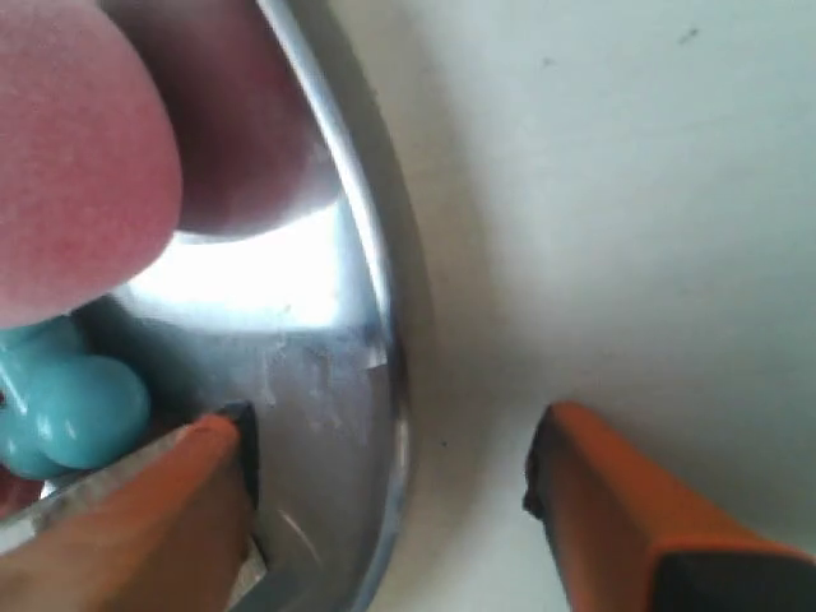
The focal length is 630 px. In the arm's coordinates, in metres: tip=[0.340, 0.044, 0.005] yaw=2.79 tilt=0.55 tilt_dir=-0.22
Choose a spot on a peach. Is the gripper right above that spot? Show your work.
Peach: pixel (77, 166)
Spot straight below the gripper: (453, 393)
Gap right in the picture ≈ -0.059 m
Gap up in the picture ≈ 0.049 m
Picture right, in the arm's axes = (cos(yaw), sin(yaw)) = (cos(2.79), sin(2.79)) = (-0.939, 0.344)
Picture up, in the arm's axes = (-sin(yaw), cos(yaw)) = (-0.344, -0.939)
Move = gap right · picture right + gap up · picture up = -0.059 · (-0.939, 0.344) + 0.049 · (-0.344, -0.939) = (0.039, -0.066) m
Target = tip + move = (0.340, 0.044) + (0.039, -0.066) = (0.379, -0.022) m
Distance to move = √(0.039² + (-0.066)²) = 0.077 m
Lined up (within 0.02 m)? 0.077 ≥ 0.02, so no
